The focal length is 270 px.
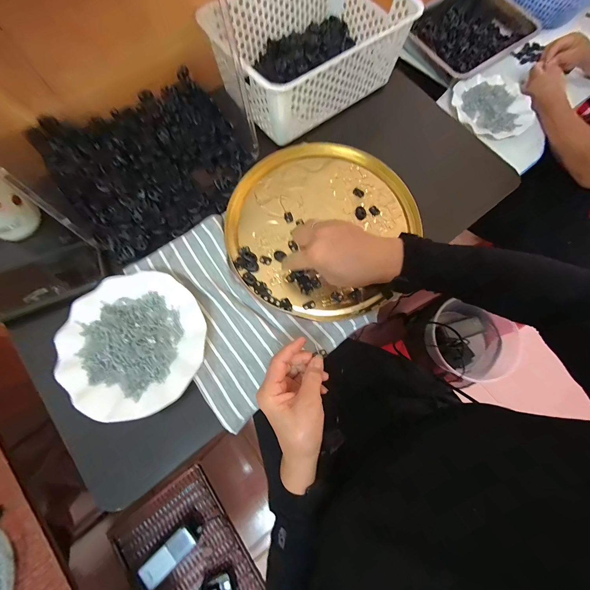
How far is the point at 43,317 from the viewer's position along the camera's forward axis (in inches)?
17.04

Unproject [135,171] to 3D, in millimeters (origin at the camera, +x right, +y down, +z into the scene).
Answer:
(-243, -189, 422)

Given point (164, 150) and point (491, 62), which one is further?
point (491, 62)

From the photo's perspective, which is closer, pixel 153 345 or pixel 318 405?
pixel 318 405

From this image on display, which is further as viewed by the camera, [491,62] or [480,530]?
[491,62]

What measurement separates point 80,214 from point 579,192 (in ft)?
3.172

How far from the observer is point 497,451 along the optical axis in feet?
1.234

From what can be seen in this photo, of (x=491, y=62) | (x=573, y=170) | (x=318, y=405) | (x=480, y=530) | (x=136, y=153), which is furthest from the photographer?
(x=491, y=62)

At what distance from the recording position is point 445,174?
0.596m

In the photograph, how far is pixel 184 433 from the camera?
0.416 metres

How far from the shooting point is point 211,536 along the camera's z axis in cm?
67.8

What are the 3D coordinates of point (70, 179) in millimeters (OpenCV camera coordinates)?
(-312, -160, 386)

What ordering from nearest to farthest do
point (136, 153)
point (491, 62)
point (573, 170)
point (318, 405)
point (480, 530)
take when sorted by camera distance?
point (318, 405), point (480, 530), point (136, 153), point (573, 170), point (491, 62)

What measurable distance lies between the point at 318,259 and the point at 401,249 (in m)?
0.093

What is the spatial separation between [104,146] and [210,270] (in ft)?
0.788

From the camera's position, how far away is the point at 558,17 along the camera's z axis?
2.408ft

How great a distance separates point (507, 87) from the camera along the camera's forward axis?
25.74 inches

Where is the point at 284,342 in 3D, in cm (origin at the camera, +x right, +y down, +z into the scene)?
(-1.4, 6.7, 38.5)

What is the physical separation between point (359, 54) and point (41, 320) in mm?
637

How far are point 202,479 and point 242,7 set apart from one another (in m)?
0.992

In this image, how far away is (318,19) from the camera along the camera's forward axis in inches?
21.01

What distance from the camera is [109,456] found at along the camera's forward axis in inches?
13.75

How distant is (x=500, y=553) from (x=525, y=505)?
0.215 ft
